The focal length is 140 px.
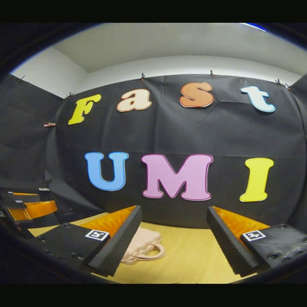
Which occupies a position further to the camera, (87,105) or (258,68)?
(258,68)

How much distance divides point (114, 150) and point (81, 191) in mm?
453

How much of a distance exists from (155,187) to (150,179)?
0.176ft

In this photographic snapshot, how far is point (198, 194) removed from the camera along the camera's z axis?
0.637 metres

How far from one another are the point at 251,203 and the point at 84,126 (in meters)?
1.178

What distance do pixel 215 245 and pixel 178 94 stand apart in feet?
3.463

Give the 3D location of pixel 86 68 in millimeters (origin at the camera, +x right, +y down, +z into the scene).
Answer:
(-1278, -1722, 1742)

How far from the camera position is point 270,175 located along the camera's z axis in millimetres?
530

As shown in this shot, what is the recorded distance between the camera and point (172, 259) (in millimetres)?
449

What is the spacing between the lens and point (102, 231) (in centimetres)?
7.7

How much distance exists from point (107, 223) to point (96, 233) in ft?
0.090

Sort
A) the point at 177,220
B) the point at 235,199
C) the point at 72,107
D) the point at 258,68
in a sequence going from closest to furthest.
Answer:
1. the point at 235,199
2. the point at 177,220
3. the point at 72,107
4. the point at 258,68

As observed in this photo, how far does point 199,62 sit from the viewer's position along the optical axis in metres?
1.273

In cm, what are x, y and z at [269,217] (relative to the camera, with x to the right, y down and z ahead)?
(67.5, 44.2, 49.5)

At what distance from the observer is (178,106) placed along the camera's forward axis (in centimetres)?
74.5

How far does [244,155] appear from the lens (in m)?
0.594

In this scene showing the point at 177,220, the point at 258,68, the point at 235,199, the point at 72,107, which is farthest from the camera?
the point at 258,68

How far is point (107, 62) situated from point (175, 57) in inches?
46.39

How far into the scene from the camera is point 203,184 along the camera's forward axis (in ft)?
2.079

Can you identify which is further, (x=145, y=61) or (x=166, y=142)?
(x=145, y=61)

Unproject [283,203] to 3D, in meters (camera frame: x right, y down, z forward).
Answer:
(0.770, 0.347, 0.470)

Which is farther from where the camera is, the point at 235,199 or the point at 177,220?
the point at 177,220

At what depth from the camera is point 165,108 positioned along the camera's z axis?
0.758 meters
